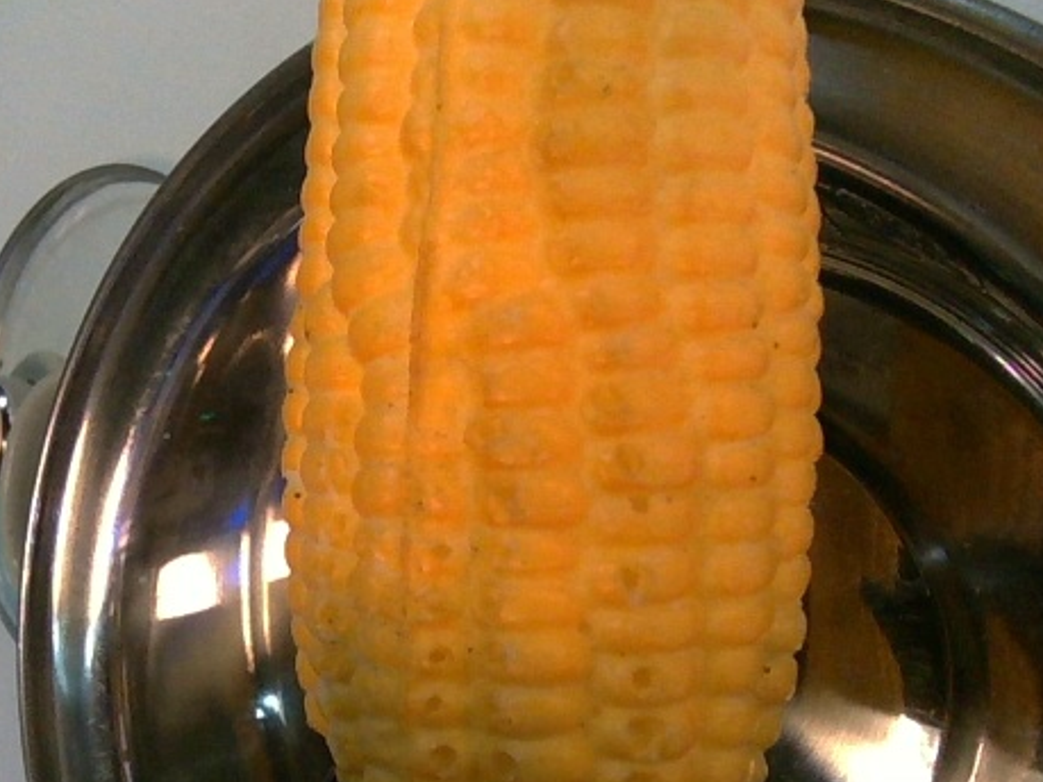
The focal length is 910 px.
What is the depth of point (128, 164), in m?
0.391
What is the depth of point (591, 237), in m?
0.064
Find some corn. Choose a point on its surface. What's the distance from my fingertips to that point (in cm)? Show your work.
Where the fingertips would meet: pixel (519, 711), depth ≈ 10.0 cm
Corn: pixel (551, 408), depth ≈ 6.3 cm
Ahead = object depth − fingertip depth = 6.3 − 10.0 = -3.7 cm
Right of the fingertips ≈ -0.1 cm
Down from the fingertips ≈ -2.9 cm
Total distance = √(ahead² + right² + down²) = √((-3.7)² + (-0.1)² + (-2.9)²) = 4.7 cm
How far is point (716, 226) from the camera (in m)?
0.065
